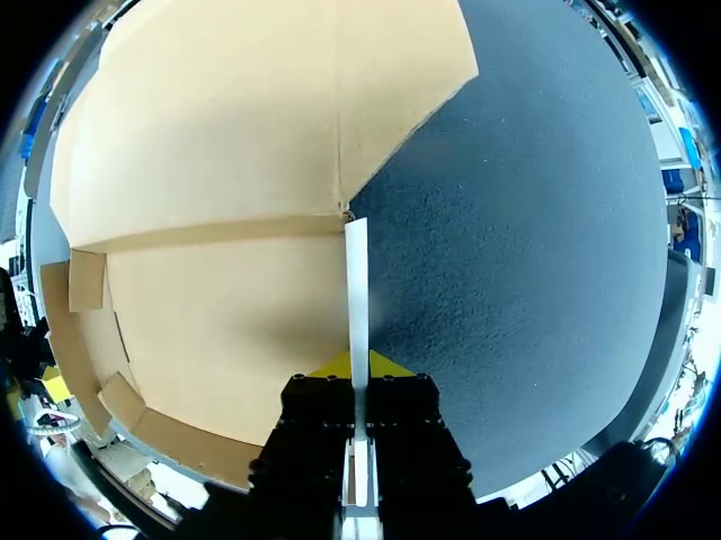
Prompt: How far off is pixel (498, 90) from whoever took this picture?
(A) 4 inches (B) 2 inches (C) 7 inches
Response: (A) 4 inches

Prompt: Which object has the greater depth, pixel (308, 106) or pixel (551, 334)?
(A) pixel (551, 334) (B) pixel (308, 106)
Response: (A) pixel (551, 334)

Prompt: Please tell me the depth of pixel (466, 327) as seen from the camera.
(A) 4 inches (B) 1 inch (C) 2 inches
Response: (A) 4 inches

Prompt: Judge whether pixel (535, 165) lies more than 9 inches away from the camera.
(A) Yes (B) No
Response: (B) No

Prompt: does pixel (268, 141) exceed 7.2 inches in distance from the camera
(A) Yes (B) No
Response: (B) No

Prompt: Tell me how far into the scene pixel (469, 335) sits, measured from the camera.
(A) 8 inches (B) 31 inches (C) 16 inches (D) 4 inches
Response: (D) 4 inches

